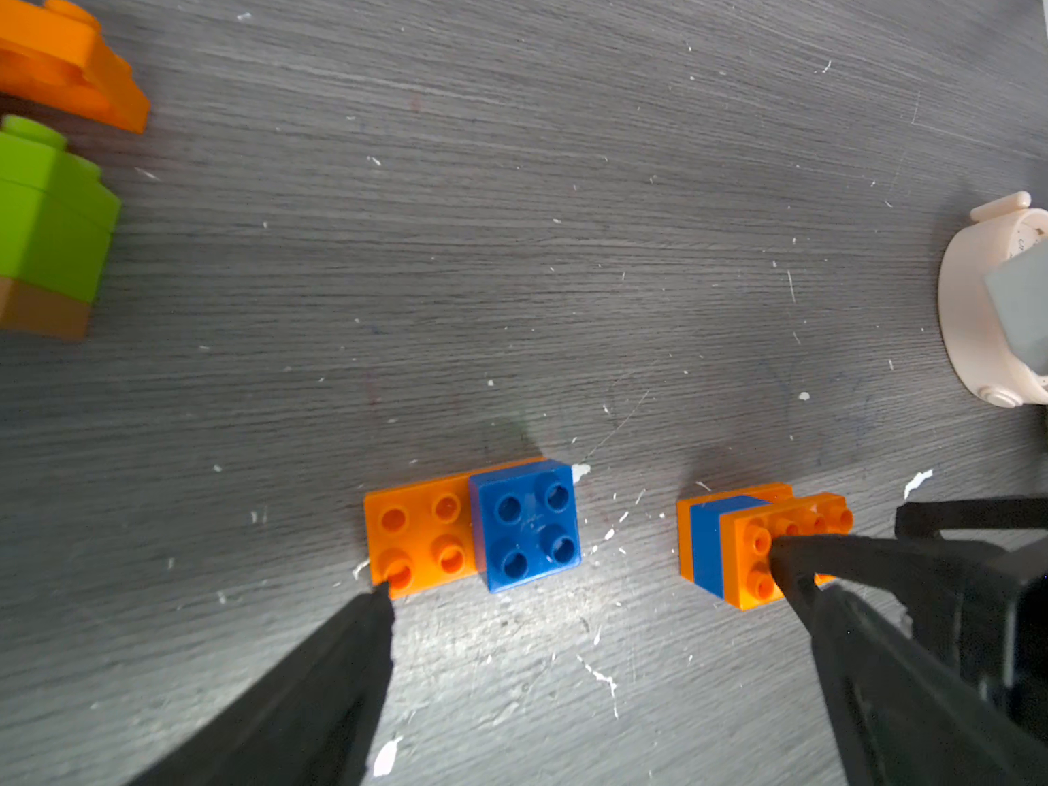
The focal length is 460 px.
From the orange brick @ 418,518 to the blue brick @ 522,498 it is 1.4 inches.
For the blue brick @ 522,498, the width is 1.3 inches.
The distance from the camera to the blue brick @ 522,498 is 5.6 inches.
